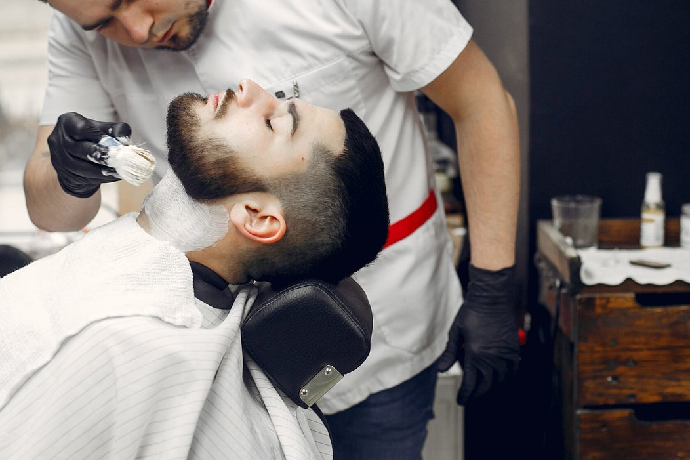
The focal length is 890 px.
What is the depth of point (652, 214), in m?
2.066
